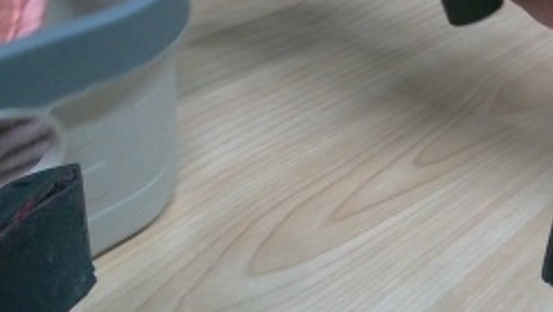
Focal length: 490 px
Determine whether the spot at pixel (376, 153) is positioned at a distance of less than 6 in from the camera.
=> no
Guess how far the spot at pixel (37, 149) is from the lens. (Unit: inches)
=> ~4.7 in
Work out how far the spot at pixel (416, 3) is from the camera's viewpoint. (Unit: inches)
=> ~11.9 in
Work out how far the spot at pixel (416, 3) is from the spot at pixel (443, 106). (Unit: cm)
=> ~9.8 cm
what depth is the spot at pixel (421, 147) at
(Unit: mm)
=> ~214 mm
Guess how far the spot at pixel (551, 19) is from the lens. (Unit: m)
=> ~0.193 m
